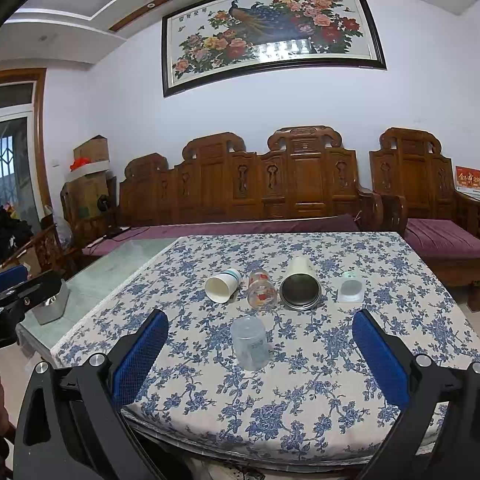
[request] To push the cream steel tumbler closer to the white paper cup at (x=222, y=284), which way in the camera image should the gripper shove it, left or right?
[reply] Left.
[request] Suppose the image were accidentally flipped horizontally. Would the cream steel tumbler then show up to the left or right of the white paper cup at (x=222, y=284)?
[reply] Left.
